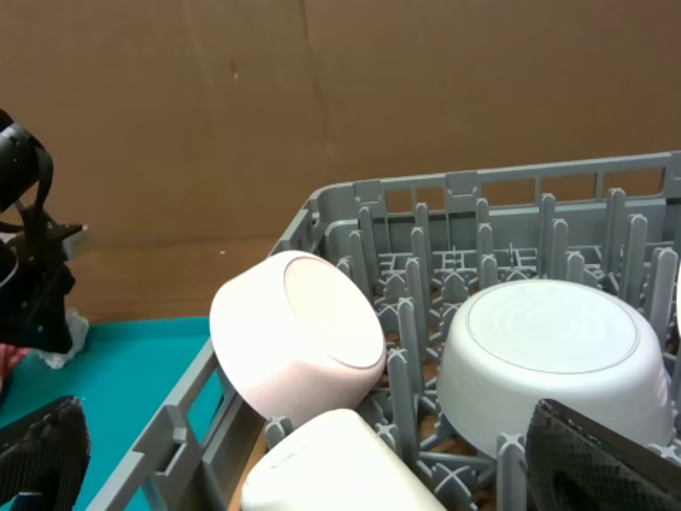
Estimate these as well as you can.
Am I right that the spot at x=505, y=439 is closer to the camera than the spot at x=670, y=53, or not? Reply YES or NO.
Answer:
YES.
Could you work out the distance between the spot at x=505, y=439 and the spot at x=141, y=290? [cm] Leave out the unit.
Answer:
50
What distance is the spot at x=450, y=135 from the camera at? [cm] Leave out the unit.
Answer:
57
